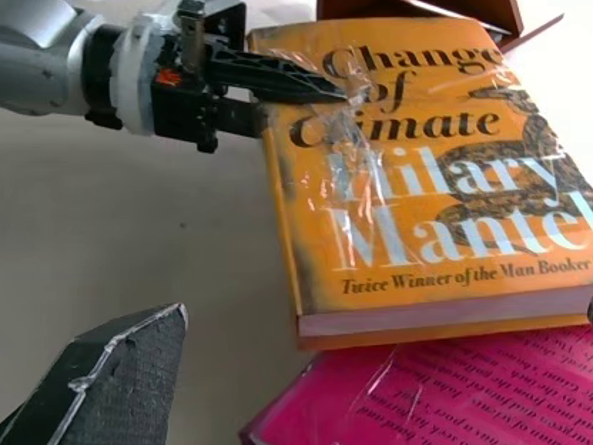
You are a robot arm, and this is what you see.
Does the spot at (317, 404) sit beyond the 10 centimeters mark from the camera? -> Yes.
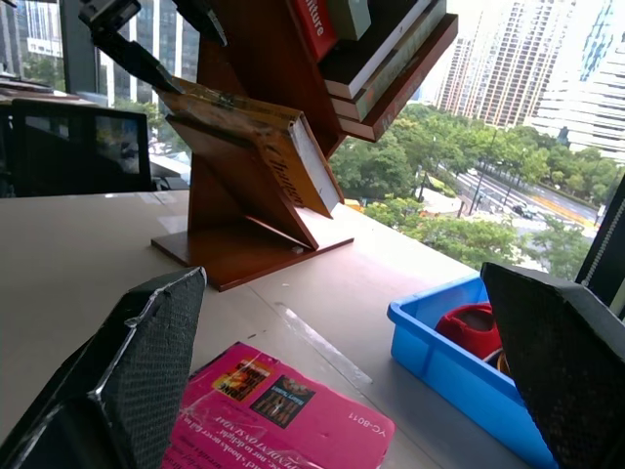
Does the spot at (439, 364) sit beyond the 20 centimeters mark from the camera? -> Yes.
